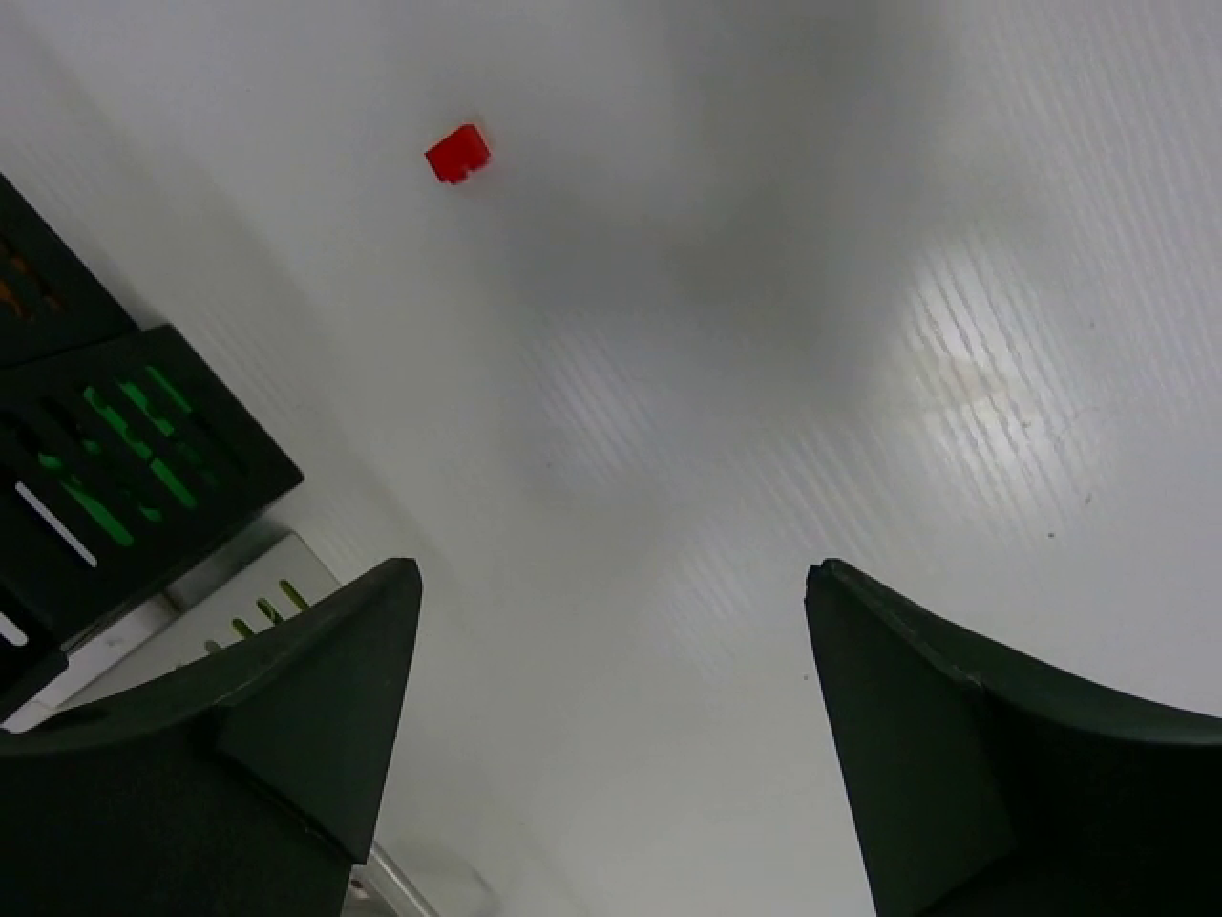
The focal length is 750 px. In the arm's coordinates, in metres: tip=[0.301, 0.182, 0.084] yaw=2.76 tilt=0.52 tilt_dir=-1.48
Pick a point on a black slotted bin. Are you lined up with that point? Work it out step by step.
Black slotted bin: pixel (134, 459)
Spot straight below the gripper: (692, 418)
Error right in the picture ≈ -0.169 m
Error up in the picture ≈ -0.011 m
Picture right, in the arm's axes = (cos(yaw), sin(yaw)) = (cos(2.76), sin(2.76)) = (-0.928, 0.372)
Picture up, in the arm's axes = (-sin(yaw), cos(yaw)) = (-0.372, -0.928)
Move = error right × picture right + error up × picture up = -0.169 × (-0.928, 0.372) + (-0.011) × (-0.372, -0.928) = (0.161, -0.053) m
Goal = tip + move = (0.301, 0.182) + (0.161, -0.053) = (0.462, 0.129) m
Distance to move = √(0.161² + (-0.053)²) = 0.169 m
Lined up (within 0.02 m)? 0.169 ≥ 0.02, so no
